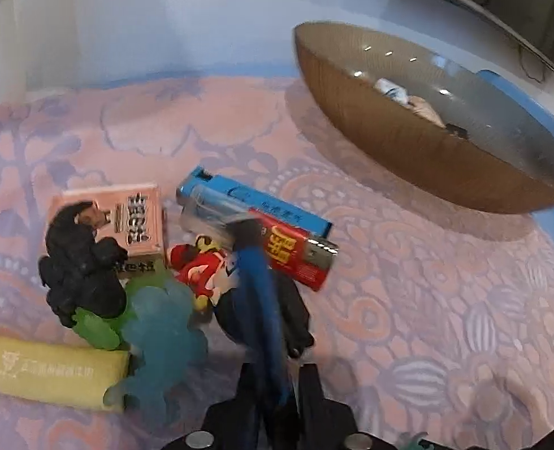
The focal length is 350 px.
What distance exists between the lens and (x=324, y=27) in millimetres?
285

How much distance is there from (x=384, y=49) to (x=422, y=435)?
14.08 inches

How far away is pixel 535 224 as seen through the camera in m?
0.26

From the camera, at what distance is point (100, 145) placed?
19.6 centimetres

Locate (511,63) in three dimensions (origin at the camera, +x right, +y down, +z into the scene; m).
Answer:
(0.524, -0.397, 0.601)

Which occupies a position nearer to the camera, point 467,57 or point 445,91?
point 445,91

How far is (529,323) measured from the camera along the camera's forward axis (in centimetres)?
17.2

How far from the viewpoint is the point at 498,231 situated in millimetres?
230

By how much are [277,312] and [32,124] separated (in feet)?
0.71

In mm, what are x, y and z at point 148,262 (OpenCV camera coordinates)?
(-53, 14, 135)

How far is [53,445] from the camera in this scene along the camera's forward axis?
8.6 centimetres

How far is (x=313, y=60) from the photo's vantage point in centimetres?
19.9

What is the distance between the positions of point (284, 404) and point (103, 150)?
18.2cm

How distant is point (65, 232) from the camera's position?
108mm

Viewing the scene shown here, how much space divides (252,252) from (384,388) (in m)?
0.09

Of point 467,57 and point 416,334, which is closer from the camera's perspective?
point 416,334

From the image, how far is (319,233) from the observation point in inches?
6.67

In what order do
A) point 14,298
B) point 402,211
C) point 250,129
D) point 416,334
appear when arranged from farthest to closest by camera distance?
point 250,129
point 402,211
point 416,334
point 14,298

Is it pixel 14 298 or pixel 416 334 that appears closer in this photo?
pixel 14 298

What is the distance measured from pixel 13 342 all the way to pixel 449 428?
18.6 centimetres

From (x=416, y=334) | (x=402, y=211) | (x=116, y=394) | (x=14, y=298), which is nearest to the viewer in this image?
(x=116, y=394)

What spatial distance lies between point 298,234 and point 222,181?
2.16 inches

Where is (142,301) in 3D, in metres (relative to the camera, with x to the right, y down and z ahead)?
(-0.044, 0.024, 0.106)
